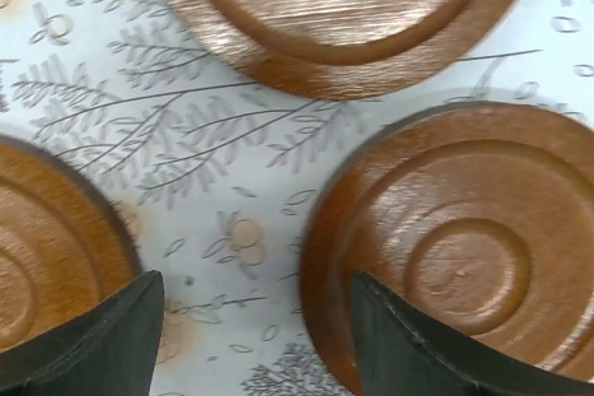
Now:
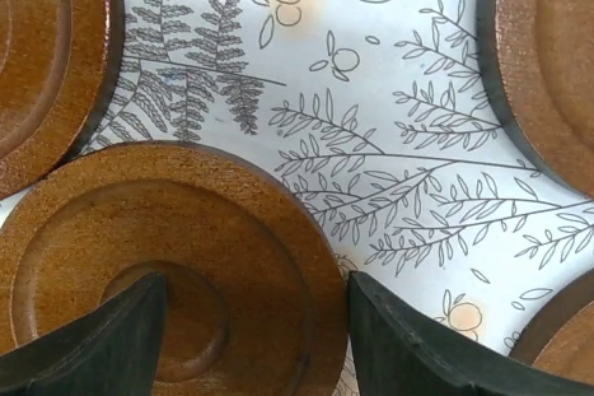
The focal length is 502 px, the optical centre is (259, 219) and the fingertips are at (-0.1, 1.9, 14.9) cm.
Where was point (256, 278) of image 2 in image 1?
[40, 237]
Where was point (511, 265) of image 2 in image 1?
[268, 175]
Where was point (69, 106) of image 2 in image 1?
out of view
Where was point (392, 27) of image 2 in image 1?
out of view
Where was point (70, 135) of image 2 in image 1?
out of view
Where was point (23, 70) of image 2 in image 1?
out of view
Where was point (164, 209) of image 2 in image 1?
out of view
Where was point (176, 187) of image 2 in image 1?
out of view
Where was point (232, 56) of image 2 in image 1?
out of view
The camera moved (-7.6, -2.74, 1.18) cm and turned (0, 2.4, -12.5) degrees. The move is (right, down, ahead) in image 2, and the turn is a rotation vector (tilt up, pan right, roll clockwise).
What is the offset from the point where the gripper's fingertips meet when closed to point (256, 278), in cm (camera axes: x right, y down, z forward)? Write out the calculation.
Match in image 1: (40, 237)
Lens distortion: small
Corrected for the turn = (40, 237) rotated by (0, -2.4, 12.5) degrees = (16, 186)
Shift in x = 16 - 256 = -240 px
Pixels from centre = 16 - 259 = -243 px
Depth = (focal length · move right - pixels from centre · move ahead) / shift = (502 · (-7.6) - (-243) · 1.18) / (-240) = (-3815.2 - (-286.74)) / (-240) = -3528.46 / (-240) = 14.7 cm
Right of the camera = (x - centre x) · depth / focal length = (256 - 259) · 14.7 / 502 = -0.1 cm
Down from the camera = (y - centre y) · depth / focal length = (278 - 219) · 14.7 / 502 = 1.7 cm
From the fingertips = (right, down, depth) - fingertips = (-0.1, 1.7, 14.7) - (-0.1, 1.9, 14.9) = (0.0, -0.2, -0.2) cm
Between the fingers? yes
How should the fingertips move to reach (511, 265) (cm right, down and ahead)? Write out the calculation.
Match in image 1: (268, 175)
Lens distortion: small
Corrected for the turn = (268, 175) rotated by (0, -2.4, 12.5) degrees = (256, 176)
Shift in x = 256 - 511 = -255 px
Pixels from centre = 256 - 259 = -3 px
Depth = (focal length · move right - pixels from centre · move ahead) / shift = (502 · (-7.6) - (-3) · 1.18) / (-255) = (-3815.2 - (-3.54)) / (-255) = -3811.66 / (-255) = 14.9 cm
Right of the camera = (x - centre x) · depth / focal length = (511 - 259) · 14.9 / 502 = 7.5 cm
Down from the camera = (y - centre y) · depth / focal length = (265 - 219) · 14.9 / 502 = 1.4 cm
From the fingertips = (right, down, depth) - fingertips = (7.5, 1.4, 14.9) - (-0.1, 1.9, 14.9) = (7.6, -0.5, 0.0) cm
Between the fingers? no
